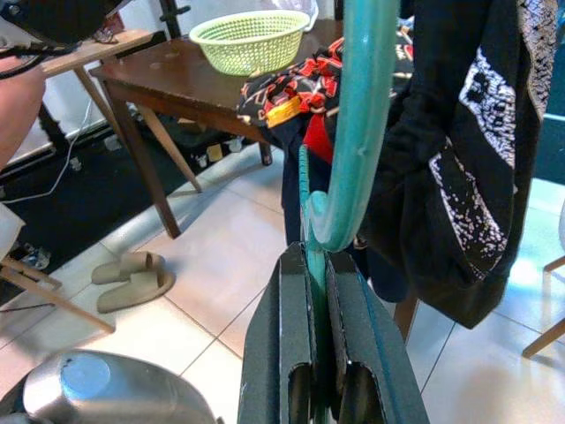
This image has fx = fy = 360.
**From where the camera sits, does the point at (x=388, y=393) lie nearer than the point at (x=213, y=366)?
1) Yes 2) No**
1) Yes

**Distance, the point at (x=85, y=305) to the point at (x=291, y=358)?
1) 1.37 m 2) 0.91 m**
1) 1.37 m

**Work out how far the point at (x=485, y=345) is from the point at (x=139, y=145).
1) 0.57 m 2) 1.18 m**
2) 1.18 m

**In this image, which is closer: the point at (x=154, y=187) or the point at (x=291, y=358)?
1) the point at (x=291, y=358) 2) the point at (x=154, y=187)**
1) the point at (x=291, y=358)

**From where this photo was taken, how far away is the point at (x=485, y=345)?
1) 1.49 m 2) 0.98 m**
2) 0.98 m

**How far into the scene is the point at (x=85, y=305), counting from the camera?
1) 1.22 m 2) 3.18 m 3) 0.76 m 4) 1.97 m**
1) 1.22 m

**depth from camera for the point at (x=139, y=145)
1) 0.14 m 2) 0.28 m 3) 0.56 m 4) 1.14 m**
4) 1.14 m

